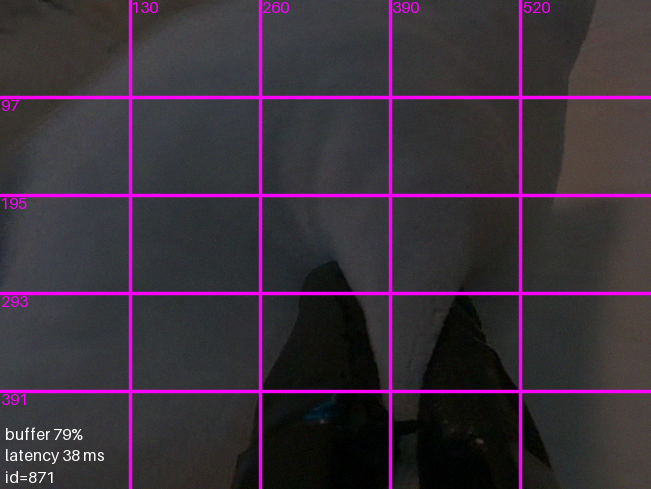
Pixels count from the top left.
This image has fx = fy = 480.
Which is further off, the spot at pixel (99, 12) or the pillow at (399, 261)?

The spot at pixel (99, 12)

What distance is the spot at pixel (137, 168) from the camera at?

115mm

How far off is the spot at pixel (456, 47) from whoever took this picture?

117mm

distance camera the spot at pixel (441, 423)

59mm

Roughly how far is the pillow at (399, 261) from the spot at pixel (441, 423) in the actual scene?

23mm

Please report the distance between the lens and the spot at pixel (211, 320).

103mm

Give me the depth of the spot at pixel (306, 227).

97mm

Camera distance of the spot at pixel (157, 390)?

94mm

